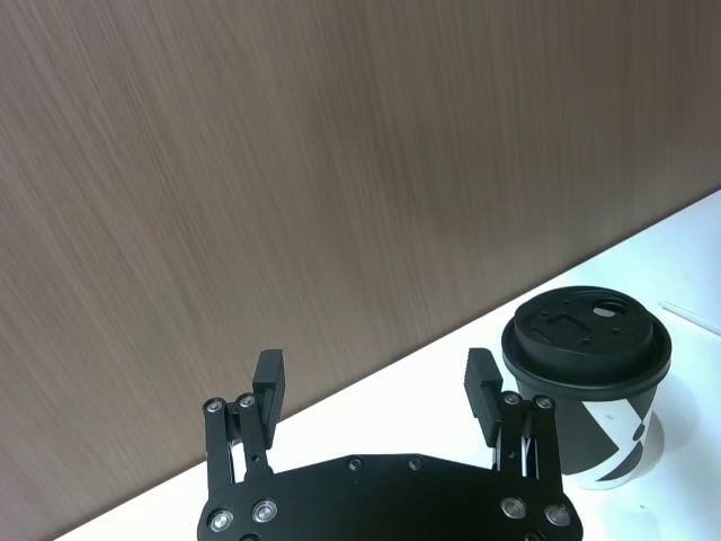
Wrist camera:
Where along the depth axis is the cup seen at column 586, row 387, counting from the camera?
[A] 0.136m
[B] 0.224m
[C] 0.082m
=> B
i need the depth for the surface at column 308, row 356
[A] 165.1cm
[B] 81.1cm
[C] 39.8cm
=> C
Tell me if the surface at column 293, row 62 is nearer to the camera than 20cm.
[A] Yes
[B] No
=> B
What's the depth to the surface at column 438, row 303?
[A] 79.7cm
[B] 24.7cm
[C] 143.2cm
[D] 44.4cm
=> D
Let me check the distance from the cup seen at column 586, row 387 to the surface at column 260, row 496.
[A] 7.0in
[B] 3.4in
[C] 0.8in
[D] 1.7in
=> A
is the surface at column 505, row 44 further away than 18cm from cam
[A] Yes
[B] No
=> A
